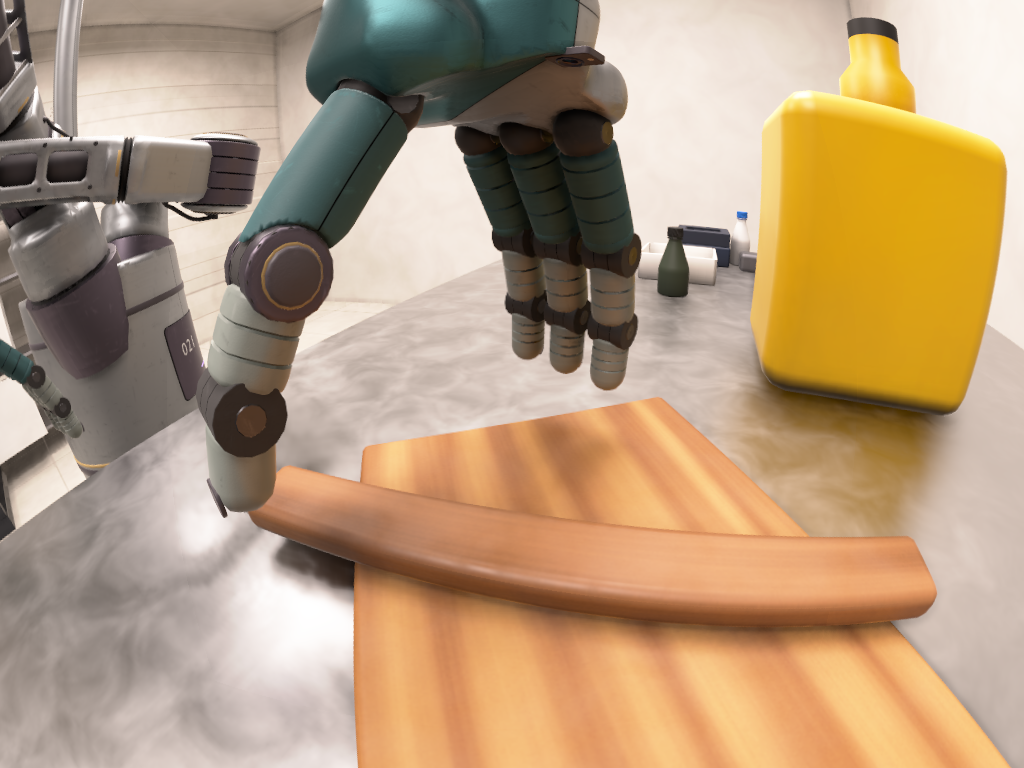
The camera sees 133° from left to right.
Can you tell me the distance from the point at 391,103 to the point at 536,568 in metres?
0.203

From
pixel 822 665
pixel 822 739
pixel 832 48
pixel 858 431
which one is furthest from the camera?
pixel 832 48

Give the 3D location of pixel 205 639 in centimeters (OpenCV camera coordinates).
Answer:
(-16.9, 14.1, 17.2)

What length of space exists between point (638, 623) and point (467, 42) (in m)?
0.247

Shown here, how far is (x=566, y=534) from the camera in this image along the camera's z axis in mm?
205

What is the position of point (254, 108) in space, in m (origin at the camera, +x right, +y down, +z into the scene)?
(-2.741, -2.933, 3.471)

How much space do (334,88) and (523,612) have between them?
24.5cm

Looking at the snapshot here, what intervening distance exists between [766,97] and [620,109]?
10.326 ft

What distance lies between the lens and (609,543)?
0.648ft

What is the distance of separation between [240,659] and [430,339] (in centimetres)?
45.7

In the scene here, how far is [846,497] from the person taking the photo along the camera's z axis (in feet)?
0.808

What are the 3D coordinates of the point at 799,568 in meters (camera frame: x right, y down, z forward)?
(0.136, 0.087, 0.165)

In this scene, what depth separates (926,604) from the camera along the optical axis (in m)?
0.128

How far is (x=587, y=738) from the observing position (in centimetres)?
12.9

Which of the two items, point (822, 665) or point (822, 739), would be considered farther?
point (822, 665)

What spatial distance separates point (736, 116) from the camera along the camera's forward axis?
7.612ft

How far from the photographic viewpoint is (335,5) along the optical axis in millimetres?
113

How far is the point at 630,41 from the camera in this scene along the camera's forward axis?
235.5 centimetres

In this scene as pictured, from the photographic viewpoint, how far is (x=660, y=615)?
0.169 m

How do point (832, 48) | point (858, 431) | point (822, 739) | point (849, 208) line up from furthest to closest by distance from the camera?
point (832, 48) → point (858, 431) → point (849, 208) → point (822, 739)

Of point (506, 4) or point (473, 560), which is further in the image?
point (473, 560)

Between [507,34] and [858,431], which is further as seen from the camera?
[858,431]

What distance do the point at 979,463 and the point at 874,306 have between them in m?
0.192
